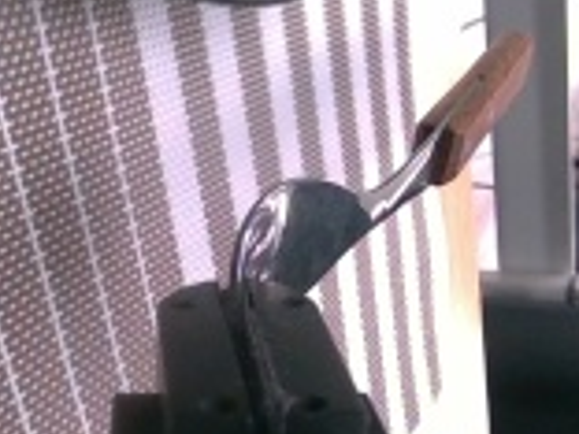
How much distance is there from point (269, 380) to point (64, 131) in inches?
2.66

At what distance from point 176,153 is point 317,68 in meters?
0.061

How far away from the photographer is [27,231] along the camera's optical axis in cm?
12.7

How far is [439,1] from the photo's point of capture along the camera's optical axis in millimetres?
283

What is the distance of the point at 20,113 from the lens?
126 millimetres

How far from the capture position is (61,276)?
134 millimetres

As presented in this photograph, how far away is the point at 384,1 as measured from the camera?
0.797 feet

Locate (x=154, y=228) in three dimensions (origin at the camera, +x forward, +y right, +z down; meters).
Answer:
(0.155, -0.026, 0.002)

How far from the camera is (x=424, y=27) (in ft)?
0.886

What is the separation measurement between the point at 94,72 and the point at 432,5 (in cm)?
16.2

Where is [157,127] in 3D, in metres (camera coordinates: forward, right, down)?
(0.155, -0.026, -0.017)

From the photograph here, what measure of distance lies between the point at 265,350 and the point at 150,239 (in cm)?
6.6

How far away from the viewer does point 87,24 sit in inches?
5.45

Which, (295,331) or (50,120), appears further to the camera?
(50,120)

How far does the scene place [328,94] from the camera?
0.216m

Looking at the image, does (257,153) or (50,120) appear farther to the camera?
(257,153)

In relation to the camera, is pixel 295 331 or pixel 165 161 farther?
pixel 165 161
